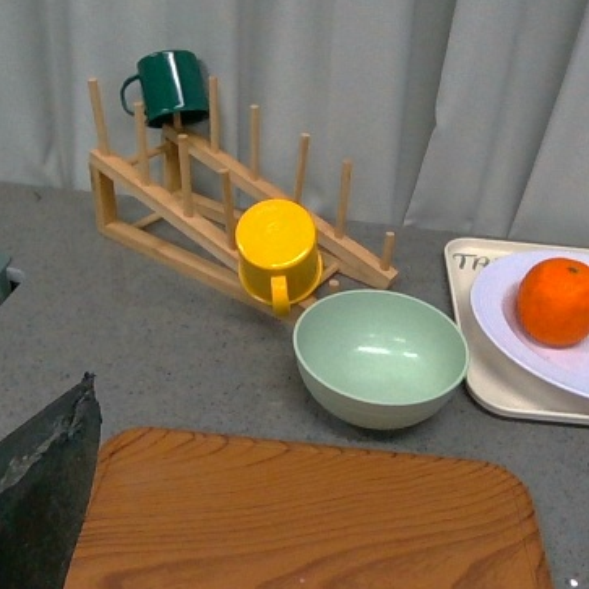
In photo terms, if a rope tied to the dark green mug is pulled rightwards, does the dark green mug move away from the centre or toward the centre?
Toward the centre.
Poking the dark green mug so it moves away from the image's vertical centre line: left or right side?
Right.
